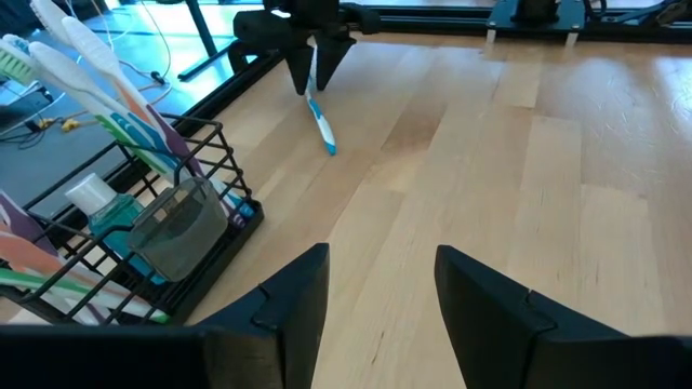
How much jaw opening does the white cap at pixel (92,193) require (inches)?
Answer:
0.9 inches
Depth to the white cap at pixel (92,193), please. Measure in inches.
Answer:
9.1 inches
